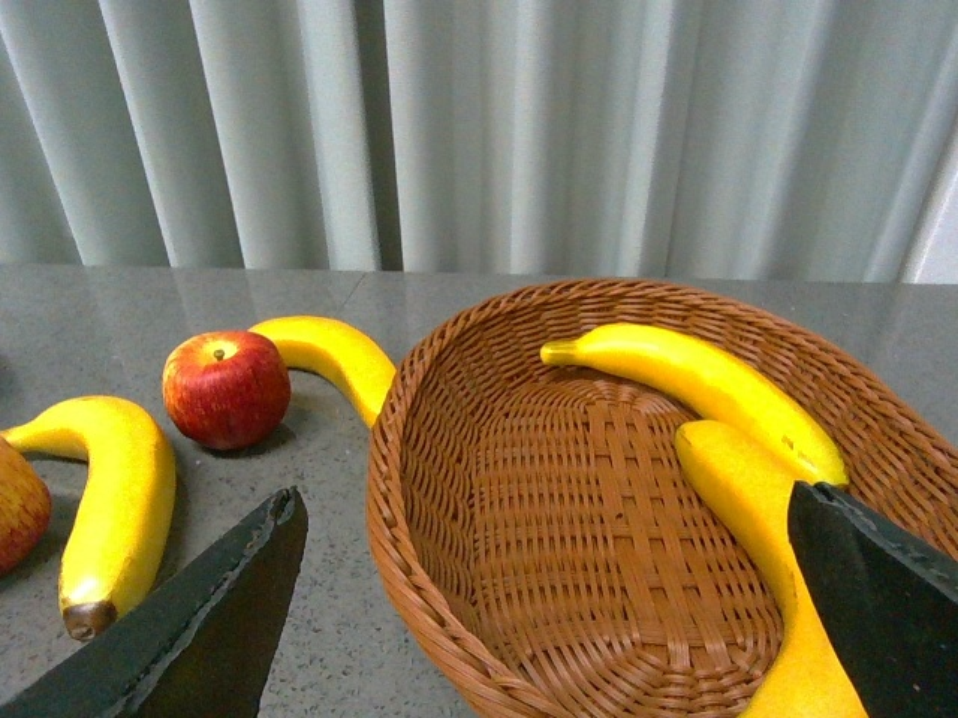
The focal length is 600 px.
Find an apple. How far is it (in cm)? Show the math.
Location: (228, 389)
Endpoints: (226, 331), (226, 449)
Span in the image = 449 - 331 = 118 px
True span: about 7.1 cm
Distance = focal length * true span / span in the image = 600 * 7.1 / 118 = 36.1 cm
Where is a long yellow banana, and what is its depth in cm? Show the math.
Location: (327, 347)
Endpoints: (315, 372), (349, 325)
Span in the image = sqrt((349 - 315)^2 + (372 - 325)^2) = 58 px
True span: about 4.2 cm
Distance = focal length * true span / span in the image = 600 * 4.2 / 58 = 43.4 cm
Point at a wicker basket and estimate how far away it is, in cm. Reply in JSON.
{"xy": [550, 557], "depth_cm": 27.7}
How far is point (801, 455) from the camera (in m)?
0.280
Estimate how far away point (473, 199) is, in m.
0.631
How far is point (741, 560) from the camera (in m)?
0.273
